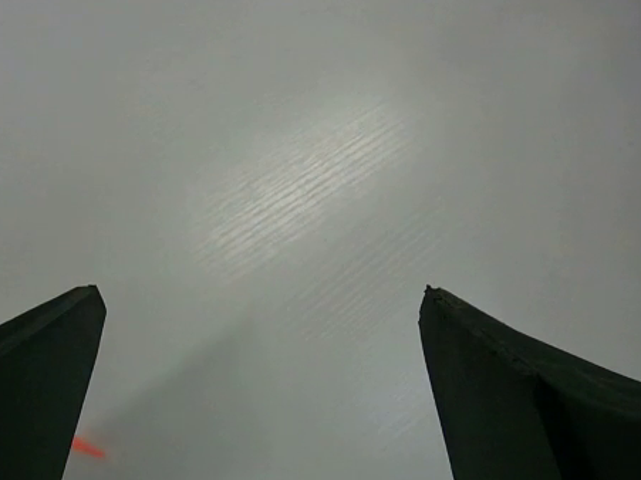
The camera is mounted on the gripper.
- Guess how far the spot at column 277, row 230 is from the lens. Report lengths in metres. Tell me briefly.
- 0.34 m.
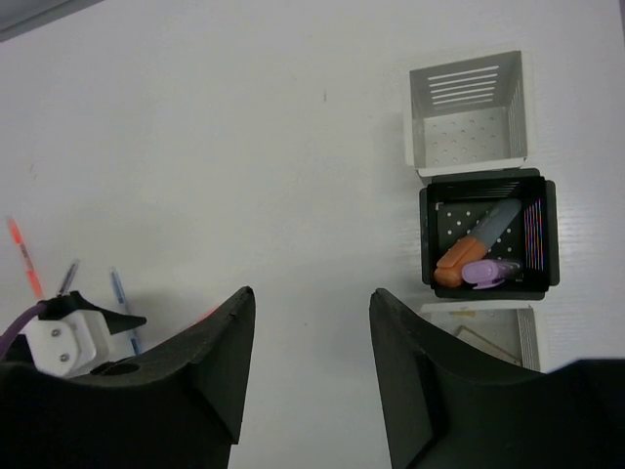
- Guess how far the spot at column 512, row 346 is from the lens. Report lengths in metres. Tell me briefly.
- 0.34 m.
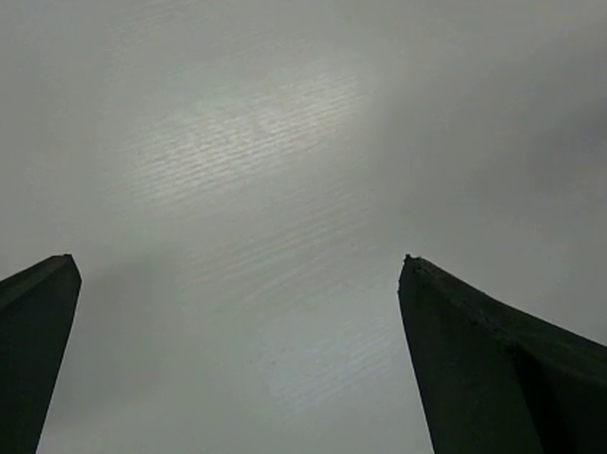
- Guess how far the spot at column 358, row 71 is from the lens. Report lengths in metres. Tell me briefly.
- 0.36 m.
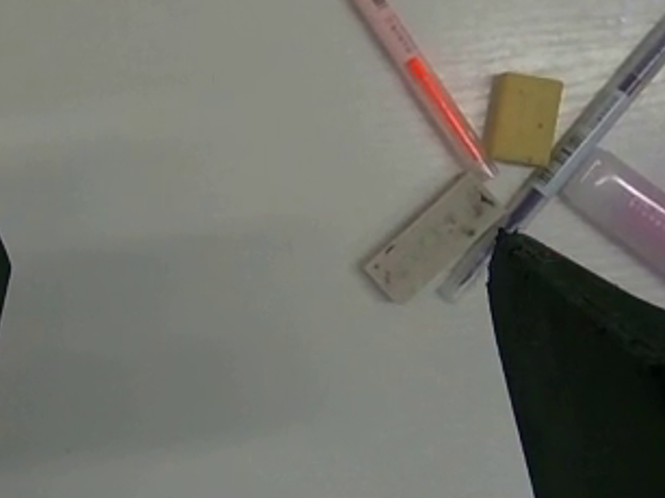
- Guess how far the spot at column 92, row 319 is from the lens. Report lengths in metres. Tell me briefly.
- 0.33 m.
